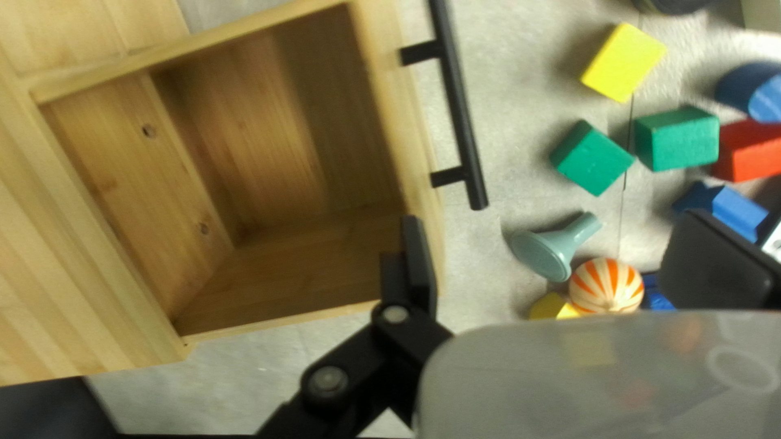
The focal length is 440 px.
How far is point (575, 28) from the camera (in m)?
0.294
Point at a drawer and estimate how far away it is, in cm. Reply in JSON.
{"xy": [404, 154], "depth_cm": 20.4}
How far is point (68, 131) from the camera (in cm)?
22.2
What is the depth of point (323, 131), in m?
0.341
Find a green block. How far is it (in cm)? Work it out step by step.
Position in the image: (592, 158)
Edge pixels: (563, 138), (616, 179)
Size in the image = sqrt((616 - 563)**2 + (179 - 138)**2) = 67 px
Physical size ~ 4.7 cm
Distance from the camera = focal length * physical size / size in the image = 440 * 4.7 / 67 = 30.9 cm
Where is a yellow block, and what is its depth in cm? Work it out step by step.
Position in the image: (623, 64)
Edge pixels: (600, 47), (644, 79)
Size in the image = sqrt((644 - 600)**2 + (79 - 47)**2) = 54 px
Physical size ~ 3.4 cm
Distance from the camera = focal length * physical size / size in the image = 440 * 3.4 / 54 = 27.7 cm
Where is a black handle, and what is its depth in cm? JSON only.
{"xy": [460, 106], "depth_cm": 25.1}
